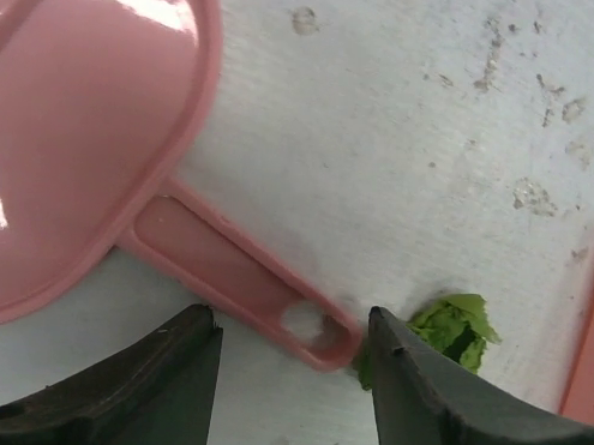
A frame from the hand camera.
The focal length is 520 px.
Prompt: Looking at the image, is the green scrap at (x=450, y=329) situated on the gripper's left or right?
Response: right

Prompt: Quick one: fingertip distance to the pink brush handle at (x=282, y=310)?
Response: 11 mm

